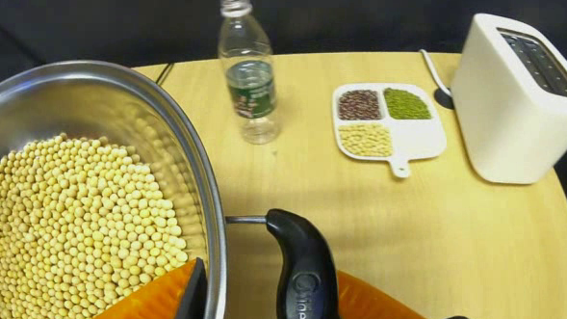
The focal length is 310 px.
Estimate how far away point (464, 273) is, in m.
0.24
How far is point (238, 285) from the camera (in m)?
0.30
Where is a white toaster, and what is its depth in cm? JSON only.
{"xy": [509, 83], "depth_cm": 23.3}
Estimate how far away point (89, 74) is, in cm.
17.6
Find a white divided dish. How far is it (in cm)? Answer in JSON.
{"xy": [420, 139], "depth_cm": 36.5}
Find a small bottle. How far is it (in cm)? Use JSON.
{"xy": [244, 44], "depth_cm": 31.7}
